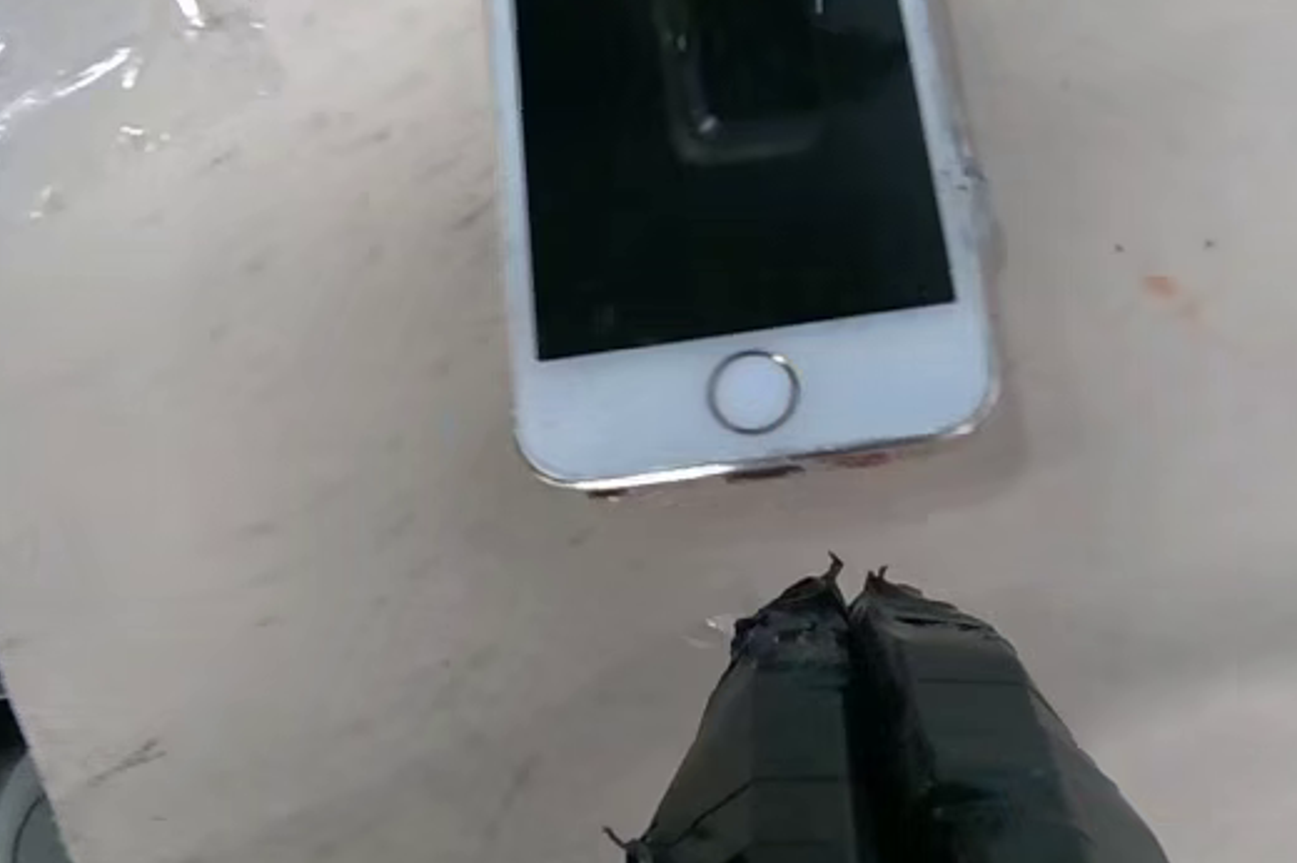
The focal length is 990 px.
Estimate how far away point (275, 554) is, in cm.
13.4
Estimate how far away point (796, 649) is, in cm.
8.2
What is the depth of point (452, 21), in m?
0.14
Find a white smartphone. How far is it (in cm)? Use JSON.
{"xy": [744, 248], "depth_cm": 11.5}
